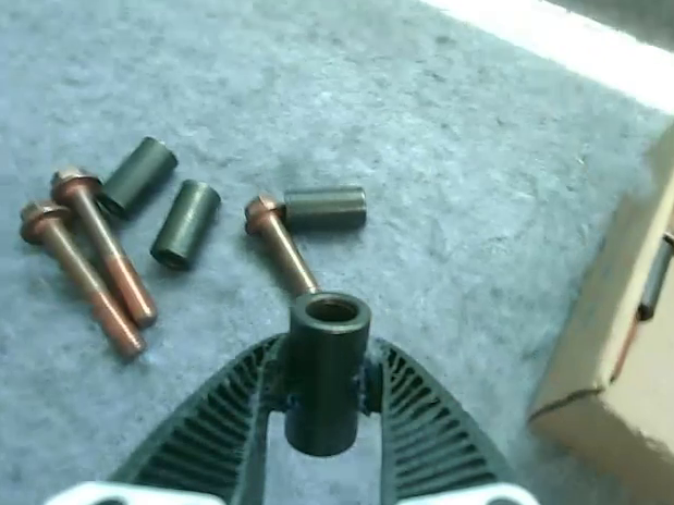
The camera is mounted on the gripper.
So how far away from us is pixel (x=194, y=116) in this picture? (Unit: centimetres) Approximately 24.5 cm
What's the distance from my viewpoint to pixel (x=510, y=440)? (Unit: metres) Approximately 0.180 m
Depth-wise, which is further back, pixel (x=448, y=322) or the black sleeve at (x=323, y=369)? Pixel (x=448, y=322)
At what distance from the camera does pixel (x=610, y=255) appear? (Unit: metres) Approximately 0.197 m
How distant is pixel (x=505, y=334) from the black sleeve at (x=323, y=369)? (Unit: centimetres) Approximately 11.3 cm
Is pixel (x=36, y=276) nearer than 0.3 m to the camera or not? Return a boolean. True
